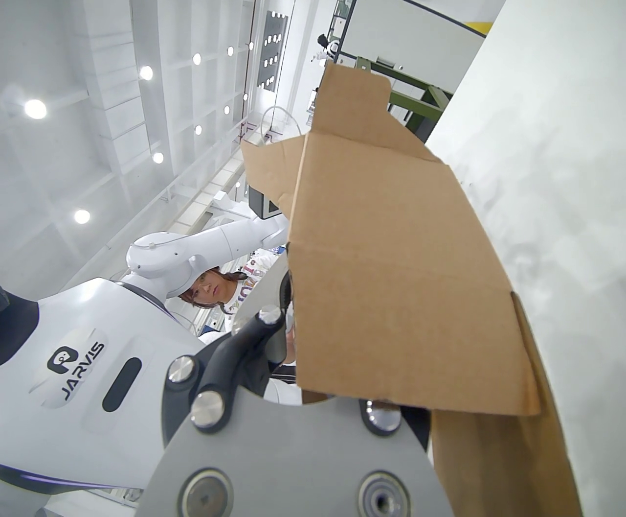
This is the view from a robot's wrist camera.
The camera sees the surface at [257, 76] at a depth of 623 centimeters.
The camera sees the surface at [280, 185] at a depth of 14 centimeters.
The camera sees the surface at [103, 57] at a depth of 326 centimeters.
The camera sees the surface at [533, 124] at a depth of 24 centimeters.
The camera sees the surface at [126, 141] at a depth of 411 centimeters.
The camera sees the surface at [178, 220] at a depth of 545 centimeters.
